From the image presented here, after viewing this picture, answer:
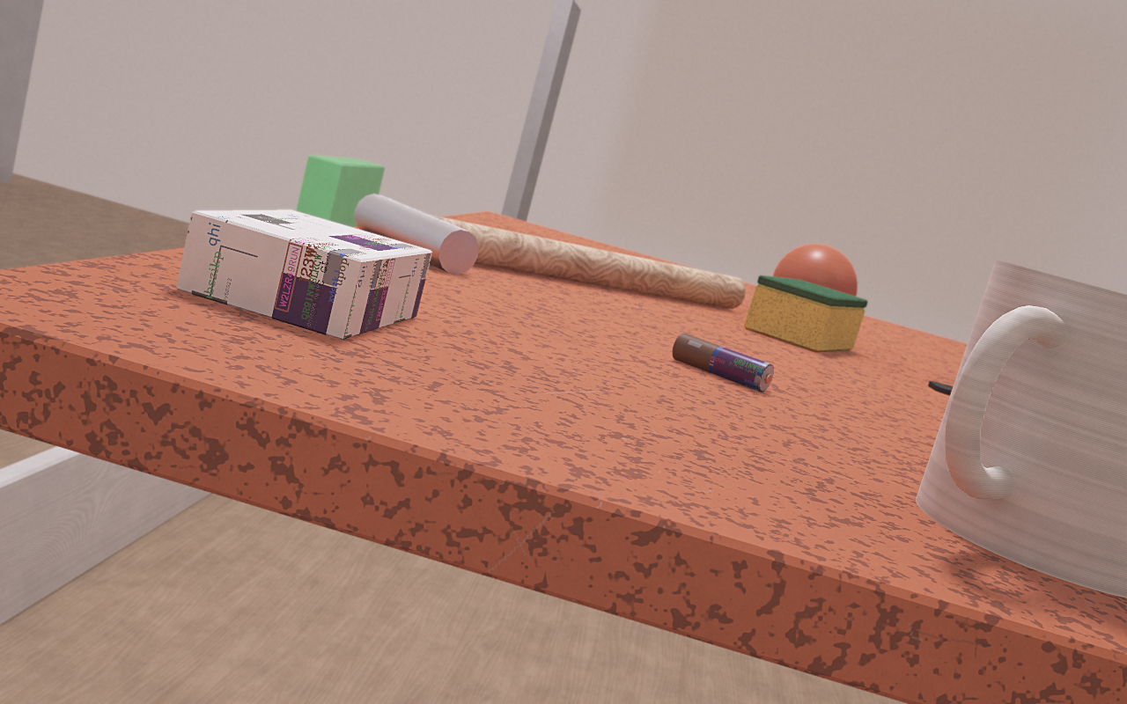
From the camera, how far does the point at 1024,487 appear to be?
0.358 m

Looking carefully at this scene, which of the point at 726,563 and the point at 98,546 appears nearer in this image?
the point at 726,563

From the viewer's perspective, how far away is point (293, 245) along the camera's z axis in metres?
0.414

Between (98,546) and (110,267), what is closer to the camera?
(110,267)

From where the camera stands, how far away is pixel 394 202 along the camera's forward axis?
725mm

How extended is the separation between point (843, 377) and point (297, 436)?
439mm

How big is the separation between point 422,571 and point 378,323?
1650 mm

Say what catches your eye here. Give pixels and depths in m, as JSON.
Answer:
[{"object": "sponge", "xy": [805, 314], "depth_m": 0.767}, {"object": "box", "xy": [303, 270], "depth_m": 0.415}]

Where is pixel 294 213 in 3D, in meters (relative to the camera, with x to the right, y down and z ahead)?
(-0.116, -0.060, 0.494)

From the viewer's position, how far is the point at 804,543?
0.318 m

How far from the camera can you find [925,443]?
0.532 m

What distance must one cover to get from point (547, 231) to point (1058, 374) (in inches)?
34.01

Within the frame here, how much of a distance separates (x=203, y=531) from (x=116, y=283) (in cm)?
164.8

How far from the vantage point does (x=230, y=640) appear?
1619 millimetres

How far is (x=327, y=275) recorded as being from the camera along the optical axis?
413 mm

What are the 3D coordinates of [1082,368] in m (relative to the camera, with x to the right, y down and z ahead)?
(0.157, 0.005, 0.349)

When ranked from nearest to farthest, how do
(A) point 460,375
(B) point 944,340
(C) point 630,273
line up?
(A) point 460,375 → (C) point 630,273 → (B) point 944,340

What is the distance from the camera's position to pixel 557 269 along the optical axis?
30.31 inches
